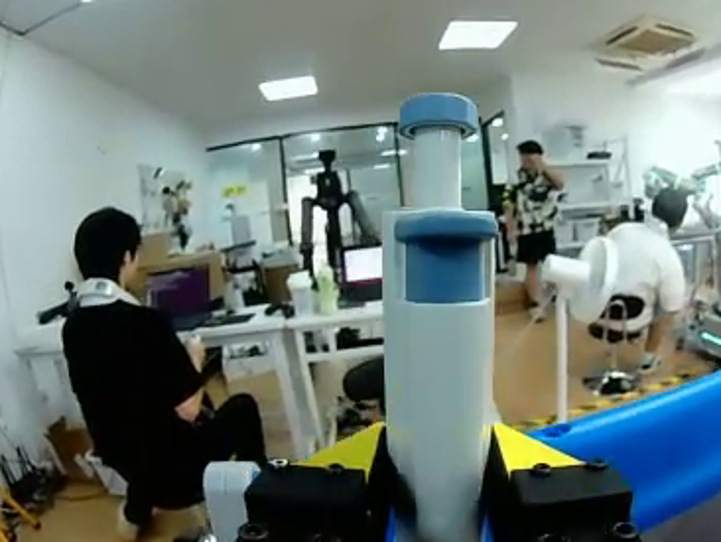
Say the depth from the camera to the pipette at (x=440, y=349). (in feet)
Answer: 0.3
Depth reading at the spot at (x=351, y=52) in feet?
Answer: 11.7
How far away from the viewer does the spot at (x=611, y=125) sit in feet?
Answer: 13.5
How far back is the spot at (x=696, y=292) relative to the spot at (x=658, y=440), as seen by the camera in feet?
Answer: 8.8
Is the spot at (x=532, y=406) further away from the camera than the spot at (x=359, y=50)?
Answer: no
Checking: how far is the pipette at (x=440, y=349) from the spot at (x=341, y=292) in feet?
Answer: 6.0
